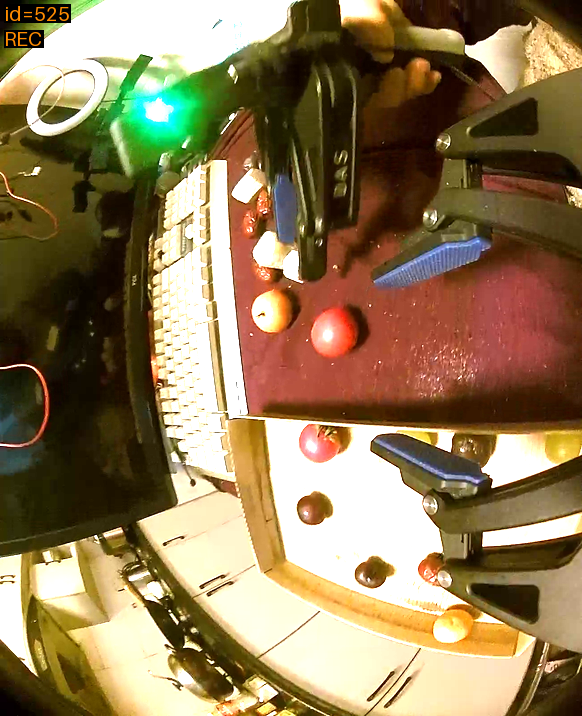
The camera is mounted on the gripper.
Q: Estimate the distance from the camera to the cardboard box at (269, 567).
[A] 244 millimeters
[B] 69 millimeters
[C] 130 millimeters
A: [A]
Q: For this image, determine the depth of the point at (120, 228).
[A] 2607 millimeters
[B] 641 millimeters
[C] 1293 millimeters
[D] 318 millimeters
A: [D]
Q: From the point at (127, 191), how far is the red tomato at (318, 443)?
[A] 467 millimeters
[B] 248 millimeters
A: [A]
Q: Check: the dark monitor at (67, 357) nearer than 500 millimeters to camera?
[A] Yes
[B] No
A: [A]
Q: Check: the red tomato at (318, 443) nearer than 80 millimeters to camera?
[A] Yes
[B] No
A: [B]
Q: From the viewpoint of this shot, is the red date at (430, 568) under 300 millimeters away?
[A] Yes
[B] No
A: [A]
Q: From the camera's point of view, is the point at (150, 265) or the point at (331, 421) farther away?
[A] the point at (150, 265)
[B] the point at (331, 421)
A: [A]
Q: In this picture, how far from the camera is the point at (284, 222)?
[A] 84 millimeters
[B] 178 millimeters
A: [B]
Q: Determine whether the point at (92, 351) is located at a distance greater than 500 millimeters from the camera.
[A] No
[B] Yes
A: [A]
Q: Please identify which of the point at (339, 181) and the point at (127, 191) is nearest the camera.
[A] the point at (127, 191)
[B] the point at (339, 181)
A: [B]
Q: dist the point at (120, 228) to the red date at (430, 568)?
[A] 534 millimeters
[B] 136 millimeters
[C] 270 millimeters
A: [A]
